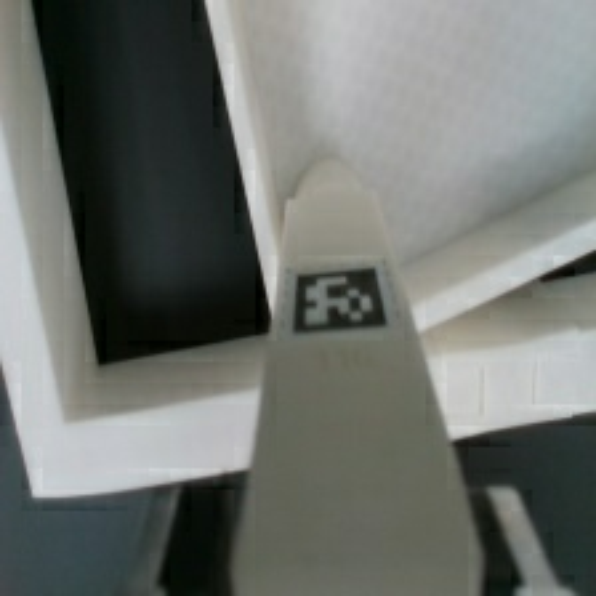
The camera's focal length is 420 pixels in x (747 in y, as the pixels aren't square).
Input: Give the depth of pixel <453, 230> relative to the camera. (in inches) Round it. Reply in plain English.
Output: In camera coordinates, pixel <453, 230> has a depth of 7 in.
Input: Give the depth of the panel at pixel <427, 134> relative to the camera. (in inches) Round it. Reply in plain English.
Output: In camera coordinates, the panel at pixel <427, 134> has a depth of 7 in.
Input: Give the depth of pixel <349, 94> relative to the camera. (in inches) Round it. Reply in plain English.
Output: In camera coordinates, pixel <349, 94> has a depth of 7 in.
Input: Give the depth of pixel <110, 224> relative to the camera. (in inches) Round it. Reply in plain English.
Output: In camera coordinates, pixel <110, 224> has a depth of 7 in.
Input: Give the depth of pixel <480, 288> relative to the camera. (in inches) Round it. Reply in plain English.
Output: In camera coordinates, pixel <480, 288> has a depth of 6 in.
